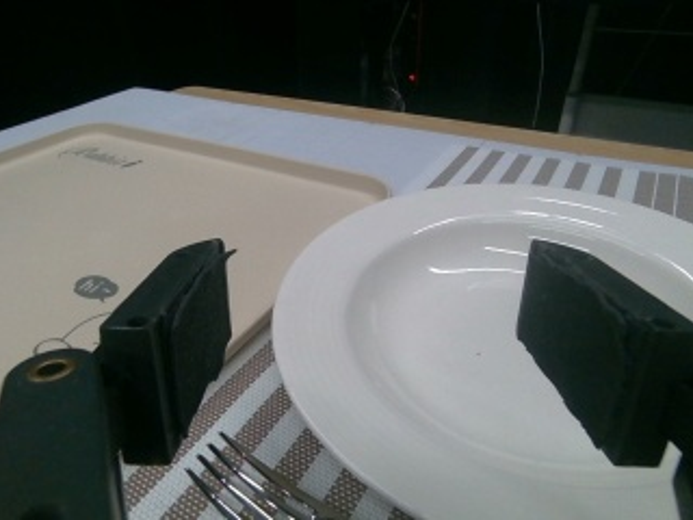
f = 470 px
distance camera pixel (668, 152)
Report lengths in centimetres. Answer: Approximately 42.7 centimetres.
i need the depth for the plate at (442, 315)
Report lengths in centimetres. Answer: Somewhere near 22.6 centimetres.
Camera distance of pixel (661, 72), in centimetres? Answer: 136.7 centimetres or so.
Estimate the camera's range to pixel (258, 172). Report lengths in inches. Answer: Looks like 15.4 inches.
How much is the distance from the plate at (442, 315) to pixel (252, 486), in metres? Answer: Roughly 0.113 metres in a straight line.
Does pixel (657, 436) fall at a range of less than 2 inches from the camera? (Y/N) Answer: N
